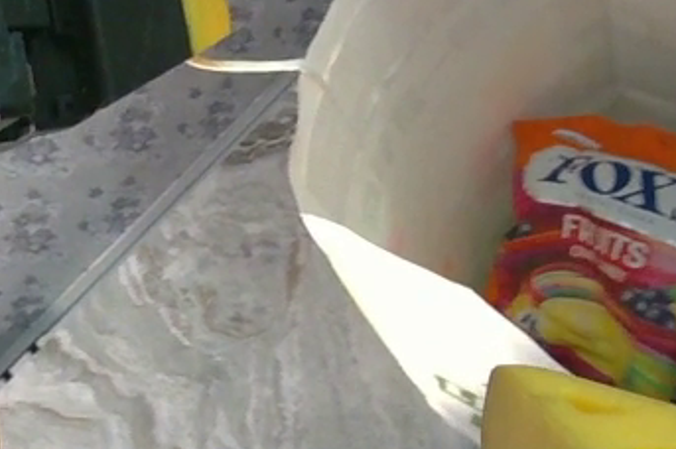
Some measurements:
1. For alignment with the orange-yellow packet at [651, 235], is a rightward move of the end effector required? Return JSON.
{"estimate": true}
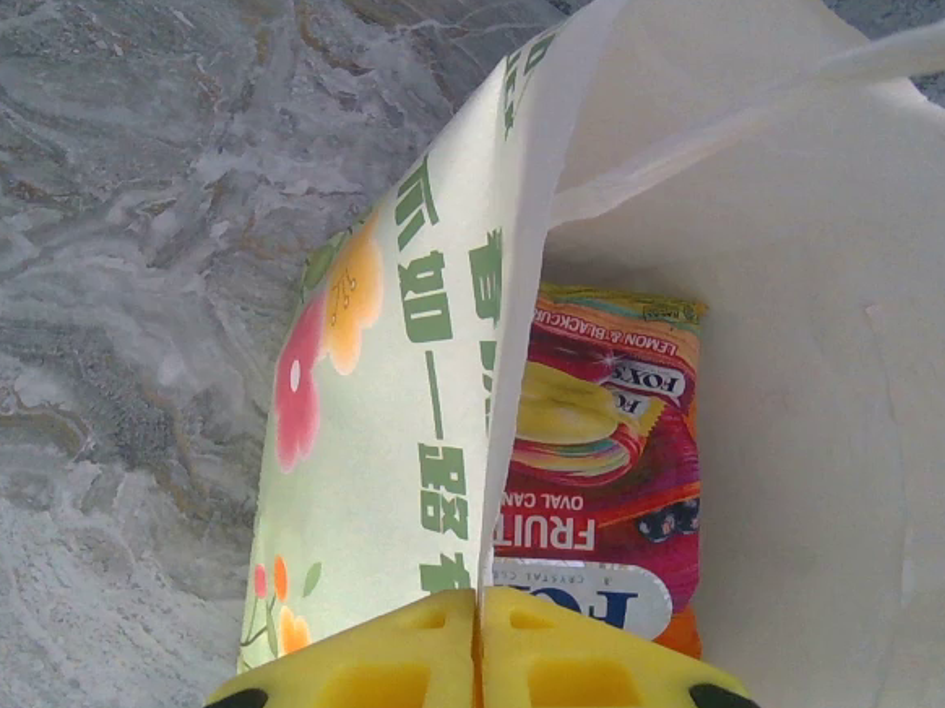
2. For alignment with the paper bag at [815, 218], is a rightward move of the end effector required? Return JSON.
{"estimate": true}
